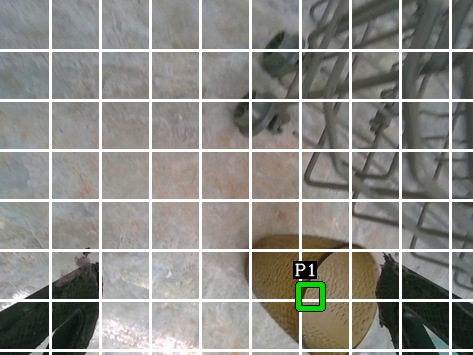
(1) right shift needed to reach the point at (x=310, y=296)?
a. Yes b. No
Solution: a
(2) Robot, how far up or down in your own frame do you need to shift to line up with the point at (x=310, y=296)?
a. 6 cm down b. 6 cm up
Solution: a
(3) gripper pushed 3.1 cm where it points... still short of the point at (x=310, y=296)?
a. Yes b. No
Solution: a
